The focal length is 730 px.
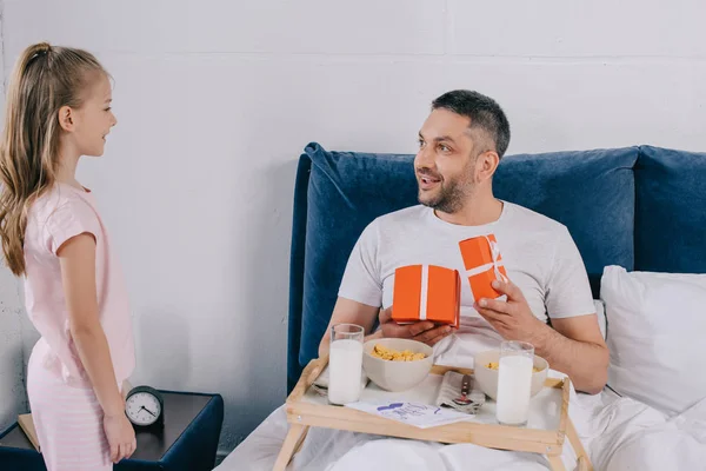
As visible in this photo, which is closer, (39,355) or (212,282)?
(39,355)

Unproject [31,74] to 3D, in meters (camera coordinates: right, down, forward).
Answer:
(-0.60, -0.30, 1.36)

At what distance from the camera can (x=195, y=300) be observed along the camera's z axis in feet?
7.48

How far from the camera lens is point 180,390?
2.35 m

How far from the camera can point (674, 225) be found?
1.85 meters

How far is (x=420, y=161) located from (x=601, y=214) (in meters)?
0.49

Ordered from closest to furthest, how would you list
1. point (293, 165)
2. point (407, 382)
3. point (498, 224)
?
point (407, 382) → point (498, 224) → point (293, 165)

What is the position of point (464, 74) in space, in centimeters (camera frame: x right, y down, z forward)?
(31, -45, 206)

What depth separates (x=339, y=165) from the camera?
6.40 feet

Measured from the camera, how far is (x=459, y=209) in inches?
70.7

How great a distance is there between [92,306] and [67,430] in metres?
0.25

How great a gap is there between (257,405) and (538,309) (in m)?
1.02

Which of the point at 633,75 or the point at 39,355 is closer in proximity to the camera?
the point at 39,355

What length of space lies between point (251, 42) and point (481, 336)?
3.59 ft

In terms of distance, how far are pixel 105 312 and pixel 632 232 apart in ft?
4.30

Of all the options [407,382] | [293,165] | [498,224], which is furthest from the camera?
[293,165]

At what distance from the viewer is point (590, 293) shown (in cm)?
175

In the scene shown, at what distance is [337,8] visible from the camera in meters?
2.08

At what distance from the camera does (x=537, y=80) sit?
204cm

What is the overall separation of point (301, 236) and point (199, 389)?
68 centimetres

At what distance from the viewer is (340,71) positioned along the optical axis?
211 cm

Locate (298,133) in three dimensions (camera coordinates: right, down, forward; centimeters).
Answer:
(-16, -30, 215)

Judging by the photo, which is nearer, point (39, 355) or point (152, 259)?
point (39, 355)
